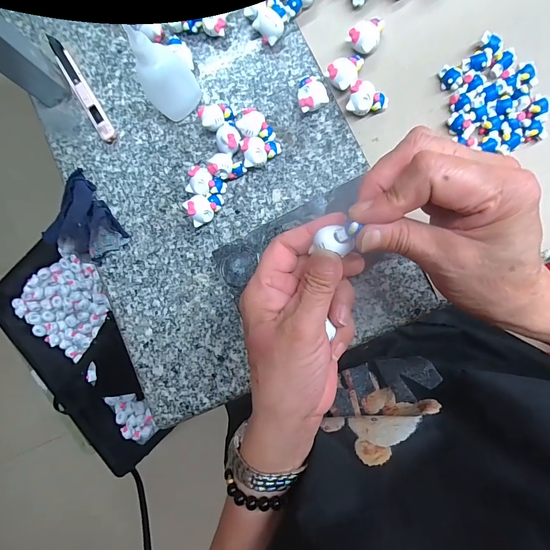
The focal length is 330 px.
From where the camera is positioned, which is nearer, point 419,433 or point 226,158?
point 419,433

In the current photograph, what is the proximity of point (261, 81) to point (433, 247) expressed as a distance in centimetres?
24.5

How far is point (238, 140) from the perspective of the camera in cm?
29.7

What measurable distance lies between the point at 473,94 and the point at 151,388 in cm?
38.6

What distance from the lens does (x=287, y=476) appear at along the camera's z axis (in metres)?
0.213

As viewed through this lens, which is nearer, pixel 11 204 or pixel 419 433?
pixel 419 433

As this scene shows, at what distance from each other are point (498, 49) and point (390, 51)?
8.8 cm

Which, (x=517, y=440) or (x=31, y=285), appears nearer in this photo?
(x=517, y=440)

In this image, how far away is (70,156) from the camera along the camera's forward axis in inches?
13.32

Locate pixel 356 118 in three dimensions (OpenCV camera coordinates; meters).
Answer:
(0.075, -0.143, 0.299)

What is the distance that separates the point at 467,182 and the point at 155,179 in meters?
0.277

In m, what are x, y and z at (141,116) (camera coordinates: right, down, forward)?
(-0.136, -0.161, 0.331)

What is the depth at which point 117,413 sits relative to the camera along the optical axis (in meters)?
0.661

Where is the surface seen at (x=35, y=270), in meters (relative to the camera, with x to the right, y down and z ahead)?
(-0.495, -0.009, 0.672)

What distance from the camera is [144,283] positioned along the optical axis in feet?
1.039

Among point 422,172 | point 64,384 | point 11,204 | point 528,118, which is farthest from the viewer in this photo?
point 11,204

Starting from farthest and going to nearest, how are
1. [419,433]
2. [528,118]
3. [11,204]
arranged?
1. [11,204]
2. [528,118]
3. [419,433]

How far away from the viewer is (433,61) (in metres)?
0.293

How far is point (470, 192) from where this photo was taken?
14.9 centimetres

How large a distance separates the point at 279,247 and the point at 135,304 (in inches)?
7.04

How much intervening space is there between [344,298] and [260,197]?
5.50 inches

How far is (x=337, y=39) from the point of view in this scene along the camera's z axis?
1.002ft

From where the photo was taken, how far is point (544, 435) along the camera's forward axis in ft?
0.564
